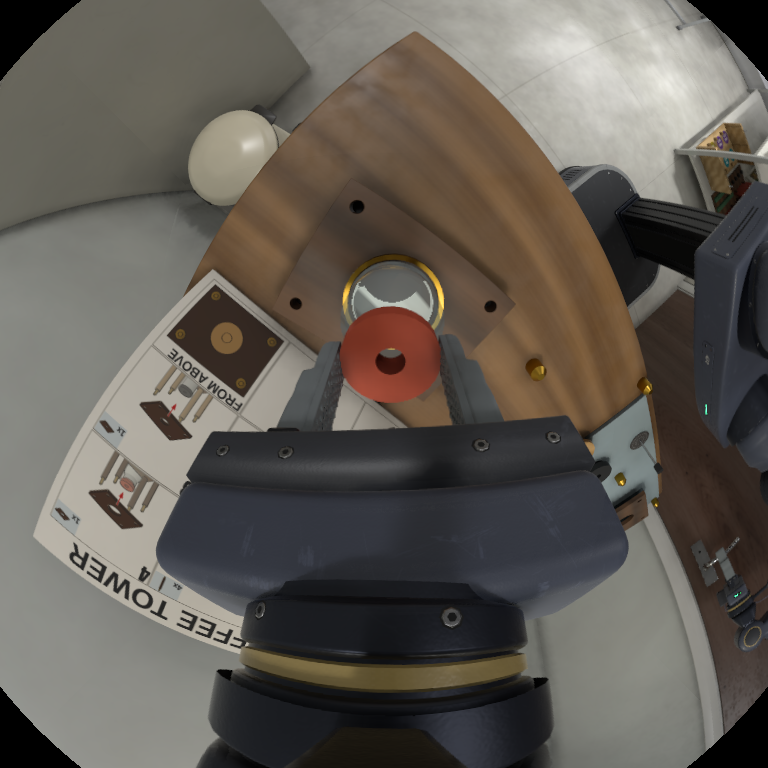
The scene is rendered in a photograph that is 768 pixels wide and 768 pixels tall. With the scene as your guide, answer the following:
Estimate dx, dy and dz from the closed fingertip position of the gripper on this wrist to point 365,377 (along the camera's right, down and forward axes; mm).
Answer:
(-14, 14, -3)

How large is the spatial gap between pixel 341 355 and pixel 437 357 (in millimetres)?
50

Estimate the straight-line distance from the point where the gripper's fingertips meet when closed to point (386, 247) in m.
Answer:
0.100

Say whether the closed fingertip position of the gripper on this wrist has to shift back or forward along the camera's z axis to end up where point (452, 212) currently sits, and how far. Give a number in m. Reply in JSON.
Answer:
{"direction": "forward", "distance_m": 0.051}

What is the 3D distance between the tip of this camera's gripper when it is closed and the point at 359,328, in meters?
0.027

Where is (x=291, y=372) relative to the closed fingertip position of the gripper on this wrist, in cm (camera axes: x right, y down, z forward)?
(-9.1, 0.6, 10.6)

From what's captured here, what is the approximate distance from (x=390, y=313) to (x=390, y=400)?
0.052 meters

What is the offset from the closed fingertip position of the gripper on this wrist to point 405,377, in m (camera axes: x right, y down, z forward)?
(0.008, 0.014, -0.004)

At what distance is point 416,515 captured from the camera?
0.180ft

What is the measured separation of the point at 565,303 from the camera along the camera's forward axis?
25.1 cm

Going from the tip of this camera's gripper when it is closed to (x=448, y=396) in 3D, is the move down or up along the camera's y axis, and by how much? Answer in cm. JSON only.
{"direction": "down", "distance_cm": 2.3}

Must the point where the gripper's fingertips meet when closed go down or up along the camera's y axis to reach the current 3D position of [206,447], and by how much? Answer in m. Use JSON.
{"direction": "down", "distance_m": 0.036}

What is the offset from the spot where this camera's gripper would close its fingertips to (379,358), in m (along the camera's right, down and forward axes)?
(-0.006, 0.003, 0.004)

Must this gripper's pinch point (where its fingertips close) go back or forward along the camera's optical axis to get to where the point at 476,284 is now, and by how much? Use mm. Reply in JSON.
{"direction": "forward", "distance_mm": 61}

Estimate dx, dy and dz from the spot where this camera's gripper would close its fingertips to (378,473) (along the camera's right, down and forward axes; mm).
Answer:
(-5, 38, -97)

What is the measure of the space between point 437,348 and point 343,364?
5.0 centimetres

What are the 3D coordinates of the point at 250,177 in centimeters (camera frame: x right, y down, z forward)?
(-29.9, -46.2, 49.9)

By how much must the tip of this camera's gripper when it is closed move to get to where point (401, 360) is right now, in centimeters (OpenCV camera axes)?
(0.6, 0.4, 0.3)

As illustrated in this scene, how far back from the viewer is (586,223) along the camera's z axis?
0.203 m

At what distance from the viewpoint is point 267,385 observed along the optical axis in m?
0.252
